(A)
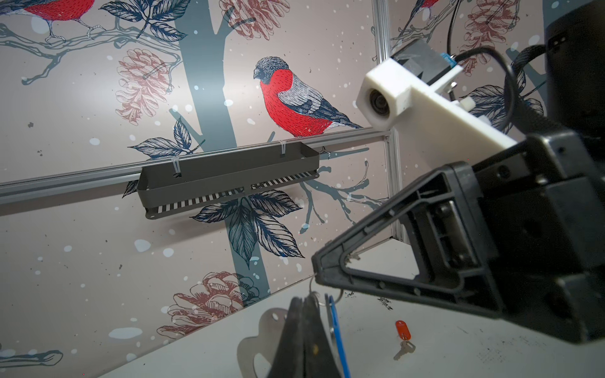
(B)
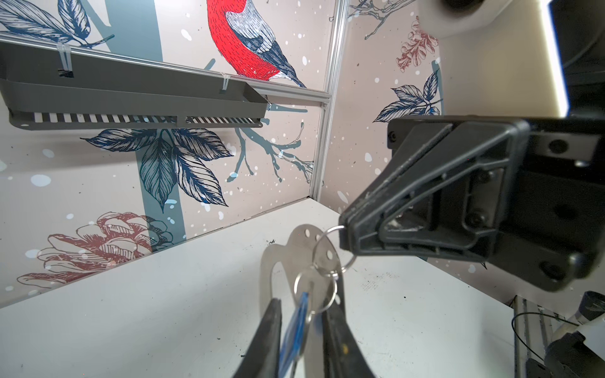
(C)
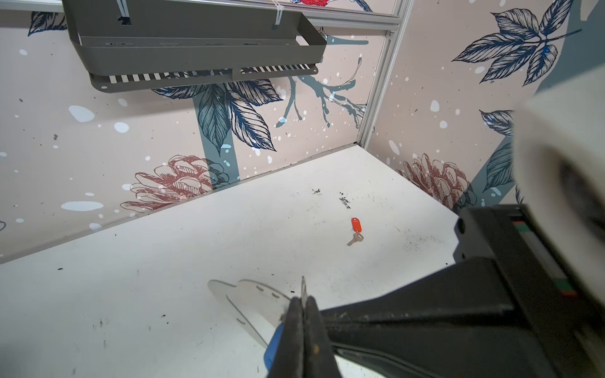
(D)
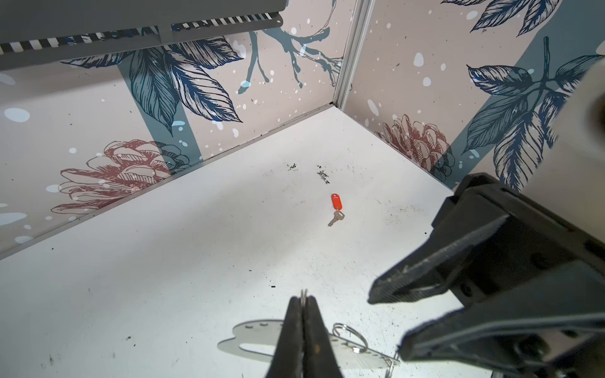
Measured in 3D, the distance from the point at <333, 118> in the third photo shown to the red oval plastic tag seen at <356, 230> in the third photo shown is forty-two centimetres.
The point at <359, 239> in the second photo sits nine centimetres from the camera.
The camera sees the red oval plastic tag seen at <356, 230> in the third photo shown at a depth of fifty-eight centimetres.
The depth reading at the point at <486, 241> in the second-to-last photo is nine centimetres.
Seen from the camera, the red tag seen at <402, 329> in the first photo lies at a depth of forty-seven centimetres.
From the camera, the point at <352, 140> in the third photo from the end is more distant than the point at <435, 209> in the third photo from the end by seventy-two centimetres.
